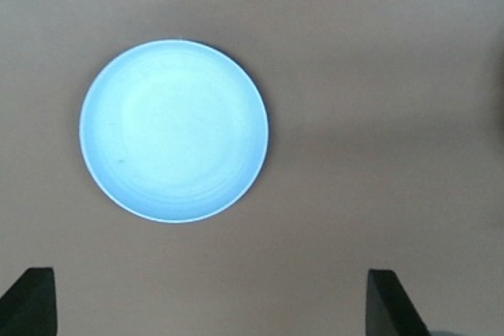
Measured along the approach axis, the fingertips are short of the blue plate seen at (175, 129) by 41.1 cm.
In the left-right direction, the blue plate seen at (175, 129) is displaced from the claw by 6.5 cm to the left.
